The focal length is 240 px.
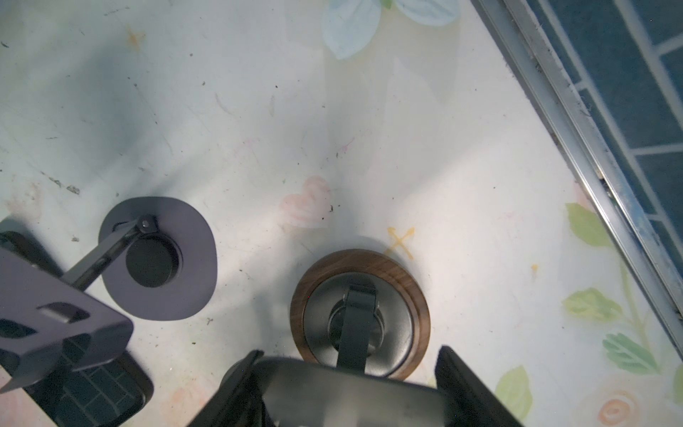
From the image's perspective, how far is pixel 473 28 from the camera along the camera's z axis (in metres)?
0.152

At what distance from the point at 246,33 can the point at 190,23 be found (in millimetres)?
35

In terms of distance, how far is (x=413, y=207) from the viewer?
0.165 metres

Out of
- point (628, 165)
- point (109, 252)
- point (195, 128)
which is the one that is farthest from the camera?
point (628, 165)

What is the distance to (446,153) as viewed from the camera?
0.161 m

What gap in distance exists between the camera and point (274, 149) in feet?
0.527

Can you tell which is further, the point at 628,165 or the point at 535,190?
the point at 628,165

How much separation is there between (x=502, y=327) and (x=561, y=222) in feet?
0.261

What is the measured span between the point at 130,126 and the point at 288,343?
0.175 meters

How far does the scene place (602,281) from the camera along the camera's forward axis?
0.170 metres

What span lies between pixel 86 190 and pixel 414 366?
0.247m

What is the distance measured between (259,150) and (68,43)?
0.441ft

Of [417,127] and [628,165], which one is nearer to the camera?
[417,127]

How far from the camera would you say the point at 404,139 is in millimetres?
160

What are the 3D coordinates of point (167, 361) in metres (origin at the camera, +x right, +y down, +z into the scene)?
(-0.133, 0.096, 0.177)

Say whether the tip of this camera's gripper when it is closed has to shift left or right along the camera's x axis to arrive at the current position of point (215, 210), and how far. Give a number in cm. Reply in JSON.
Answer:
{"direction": "left", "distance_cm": 9.0}

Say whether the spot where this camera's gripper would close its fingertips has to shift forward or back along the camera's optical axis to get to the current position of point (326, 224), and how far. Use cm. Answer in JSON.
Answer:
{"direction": "forward", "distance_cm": 7.2}

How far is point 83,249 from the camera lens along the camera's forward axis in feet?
0.553

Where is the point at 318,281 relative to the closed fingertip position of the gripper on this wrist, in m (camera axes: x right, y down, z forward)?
(-0.017, -0.015, 0.060)

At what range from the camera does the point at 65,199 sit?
0.165 meters

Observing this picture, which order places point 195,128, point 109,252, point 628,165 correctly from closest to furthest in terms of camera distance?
point 109,252 → point 195,128 → point 628,165

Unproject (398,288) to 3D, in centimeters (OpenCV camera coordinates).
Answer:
(3.1, 3.8, 14.8)

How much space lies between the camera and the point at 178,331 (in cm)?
17.5

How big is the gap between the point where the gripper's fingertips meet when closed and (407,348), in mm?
72

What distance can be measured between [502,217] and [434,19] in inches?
5.04

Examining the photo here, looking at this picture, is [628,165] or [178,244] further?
[628,165]

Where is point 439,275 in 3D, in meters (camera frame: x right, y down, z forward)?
(0.065, 0.034, 0.170)
